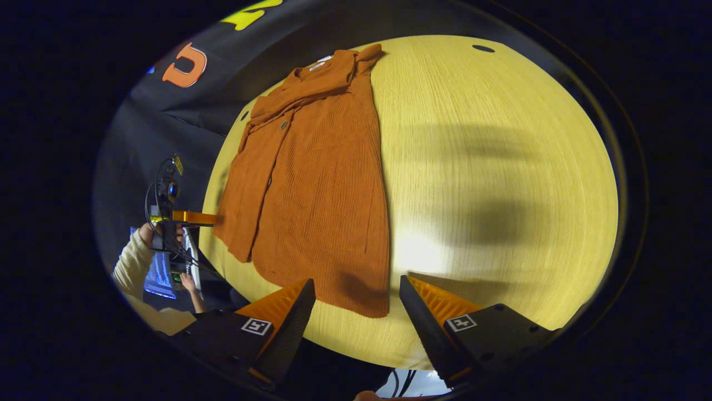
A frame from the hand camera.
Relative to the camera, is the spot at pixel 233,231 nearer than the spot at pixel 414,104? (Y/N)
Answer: N
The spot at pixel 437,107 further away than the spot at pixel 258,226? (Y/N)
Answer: N
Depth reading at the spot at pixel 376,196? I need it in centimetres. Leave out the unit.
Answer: 18.1
